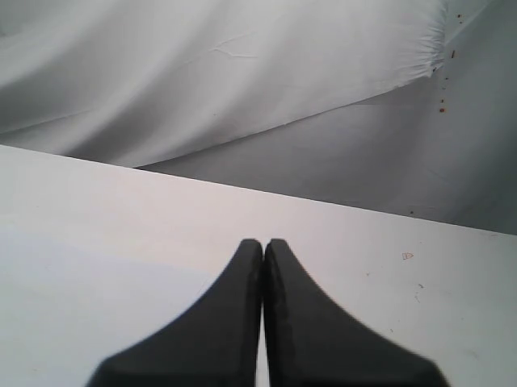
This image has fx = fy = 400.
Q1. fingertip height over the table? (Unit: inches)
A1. around 8.6 inches

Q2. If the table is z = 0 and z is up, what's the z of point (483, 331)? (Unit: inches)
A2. around 0.0 inches

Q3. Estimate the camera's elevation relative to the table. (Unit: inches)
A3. around 11.6 inches

